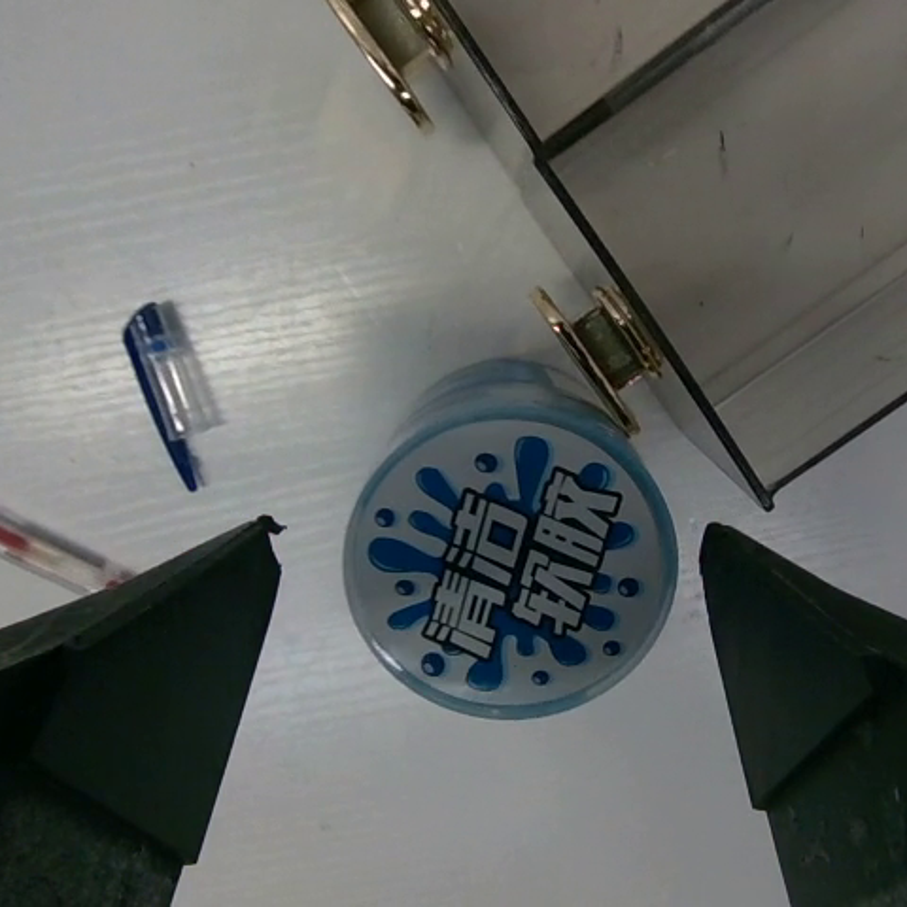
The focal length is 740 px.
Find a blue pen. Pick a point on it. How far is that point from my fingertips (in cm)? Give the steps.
Where the fingertips would meet: pixel (486, 543), depth ≈ 14.9 cm
Blue pen: pixel (155, 341), depth ≈ 19.4 cm
Forward = object depth - fingertip depth = 19.4 - 14.9 = 4.5 cm
Right of the fingertips ≈ -8.9 cm
Down from the fingertips ≈ -4.7 cm
Distance = √(forward² + right² + down²) = √(4.5² + (-8.9)² + (-4.7)²) = 11.0 cm
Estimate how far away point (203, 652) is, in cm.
11.5
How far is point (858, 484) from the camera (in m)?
0.210
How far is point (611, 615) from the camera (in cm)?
14.2
